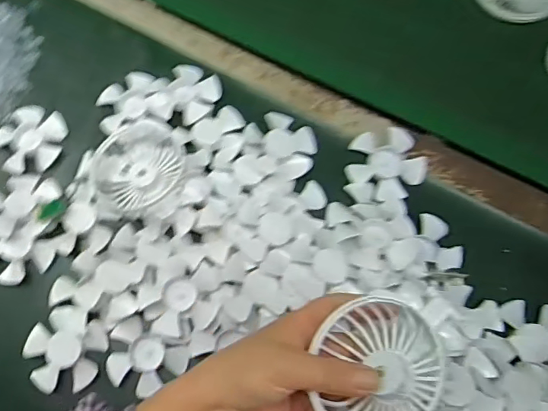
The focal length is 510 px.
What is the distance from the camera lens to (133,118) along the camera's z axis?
512mm

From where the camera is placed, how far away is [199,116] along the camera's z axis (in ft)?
1.677

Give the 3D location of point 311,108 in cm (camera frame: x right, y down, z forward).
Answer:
(3.8, -10.0, 52.7)

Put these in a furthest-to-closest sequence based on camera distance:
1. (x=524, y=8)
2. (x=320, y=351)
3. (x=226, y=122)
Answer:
(x=524, y=8), (x=226, y=122), (x=320, y=351)

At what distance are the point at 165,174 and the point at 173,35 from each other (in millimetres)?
183

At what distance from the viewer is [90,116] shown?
516 millimetres

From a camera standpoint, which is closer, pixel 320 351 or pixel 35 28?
pixel 320 351

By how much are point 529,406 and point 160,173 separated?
35.4 centimetres

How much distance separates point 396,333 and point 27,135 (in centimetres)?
40.2

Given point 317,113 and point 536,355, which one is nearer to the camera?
point 536,355

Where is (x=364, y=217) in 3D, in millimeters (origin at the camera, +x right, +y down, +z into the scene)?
(82, 11, 475)

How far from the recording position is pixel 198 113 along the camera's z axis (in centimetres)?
51.2

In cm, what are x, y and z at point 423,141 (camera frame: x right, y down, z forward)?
(14.8, -6.3, 51.7)

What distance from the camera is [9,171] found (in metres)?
0.496

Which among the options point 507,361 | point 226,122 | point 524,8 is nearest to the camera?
point 507,361

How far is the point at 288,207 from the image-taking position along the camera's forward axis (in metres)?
0.482

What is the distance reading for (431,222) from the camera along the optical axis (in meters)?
0.484

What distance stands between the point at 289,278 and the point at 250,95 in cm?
19.8

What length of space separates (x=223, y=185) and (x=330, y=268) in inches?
5.18

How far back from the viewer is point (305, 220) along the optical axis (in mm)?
478

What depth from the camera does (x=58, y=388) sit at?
1.433ft

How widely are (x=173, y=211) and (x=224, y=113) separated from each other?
11.9cm
